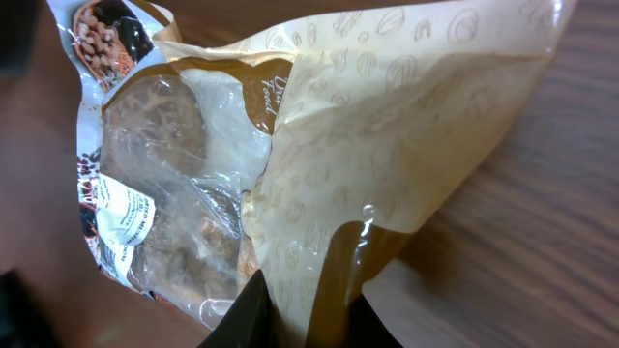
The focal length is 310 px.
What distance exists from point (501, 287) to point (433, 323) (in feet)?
0.12

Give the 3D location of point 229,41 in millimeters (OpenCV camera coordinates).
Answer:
(-53, -91, 215)

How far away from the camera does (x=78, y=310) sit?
32.7cm

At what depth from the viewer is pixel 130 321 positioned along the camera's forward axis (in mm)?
282

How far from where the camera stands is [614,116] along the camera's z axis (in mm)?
122

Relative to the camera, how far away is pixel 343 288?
7.7 cm

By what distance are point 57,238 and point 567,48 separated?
45.8cm

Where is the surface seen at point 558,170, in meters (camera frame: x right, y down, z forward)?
(0.106, -0.001, 0.131)

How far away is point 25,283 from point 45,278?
0.181 feet

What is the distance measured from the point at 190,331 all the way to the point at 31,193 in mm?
287

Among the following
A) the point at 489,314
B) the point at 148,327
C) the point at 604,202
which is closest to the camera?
the point at 604,202

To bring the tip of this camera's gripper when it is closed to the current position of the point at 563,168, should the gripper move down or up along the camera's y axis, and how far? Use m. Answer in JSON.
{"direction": "up", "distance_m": 0.036}

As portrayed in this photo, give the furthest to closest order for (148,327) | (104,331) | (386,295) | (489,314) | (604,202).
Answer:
(104,331) > (148,327) > (386,295) > (489,314) > (604,202)

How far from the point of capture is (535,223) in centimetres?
13.6

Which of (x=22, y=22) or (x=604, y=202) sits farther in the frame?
(x=22, y=22)

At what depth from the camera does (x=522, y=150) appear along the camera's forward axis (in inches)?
5.39

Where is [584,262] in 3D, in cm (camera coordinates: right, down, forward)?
(11.4, 3.7, 12.8)

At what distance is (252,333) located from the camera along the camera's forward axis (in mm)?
64

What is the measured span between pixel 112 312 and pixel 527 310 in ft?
1.09

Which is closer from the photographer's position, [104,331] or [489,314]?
[489,314]

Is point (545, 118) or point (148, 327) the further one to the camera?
point (148, 327)

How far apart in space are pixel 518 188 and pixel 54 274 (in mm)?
446

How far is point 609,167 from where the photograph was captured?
0.12m

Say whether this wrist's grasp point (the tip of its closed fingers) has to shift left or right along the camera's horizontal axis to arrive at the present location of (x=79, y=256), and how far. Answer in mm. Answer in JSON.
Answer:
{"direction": "left", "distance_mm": 235}

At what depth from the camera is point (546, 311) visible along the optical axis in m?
0.13

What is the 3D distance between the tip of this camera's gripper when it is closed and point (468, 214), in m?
0.10

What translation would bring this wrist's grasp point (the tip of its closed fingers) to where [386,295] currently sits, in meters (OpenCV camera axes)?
(0.043, 0.031, 0.073)
